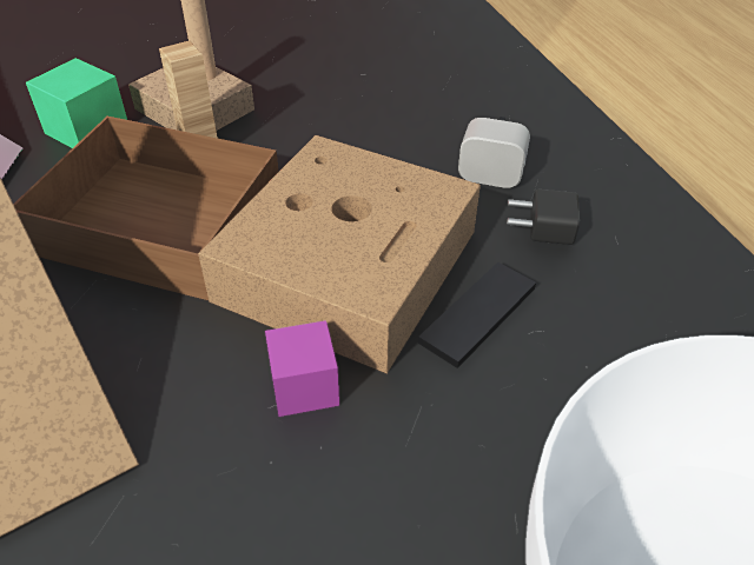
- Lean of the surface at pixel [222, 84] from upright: 90 degrees
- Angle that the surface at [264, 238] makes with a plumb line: 90 degrees
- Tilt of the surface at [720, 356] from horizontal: 89 degrees
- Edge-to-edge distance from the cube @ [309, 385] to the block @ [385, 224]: 0.5 cm
